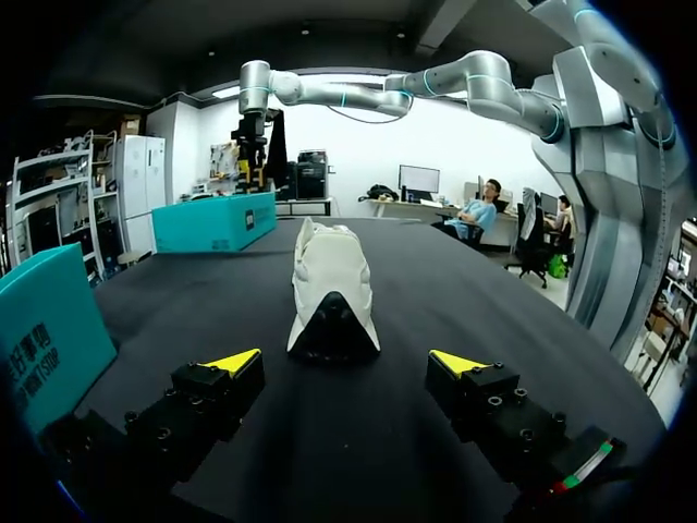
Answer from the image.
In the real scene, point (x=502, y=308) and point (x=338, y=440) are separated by 300 mm, point to point.
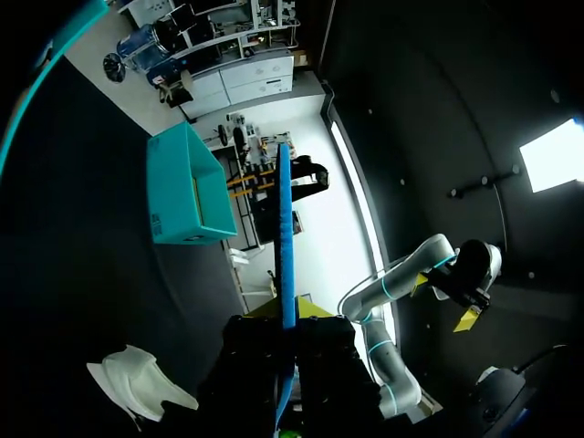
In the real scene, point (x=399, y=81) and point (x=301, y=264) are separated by 3394 mm, point to point.
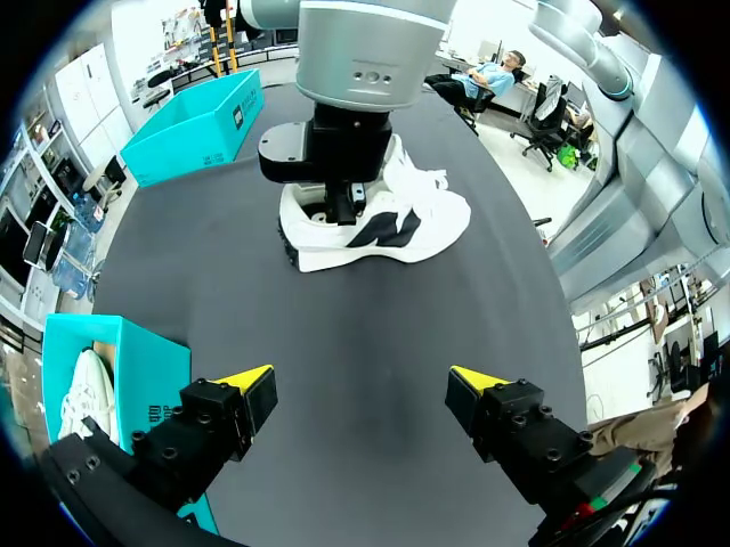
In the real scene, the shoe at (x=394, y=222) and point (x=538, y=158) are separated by 3170 mm, point to point.
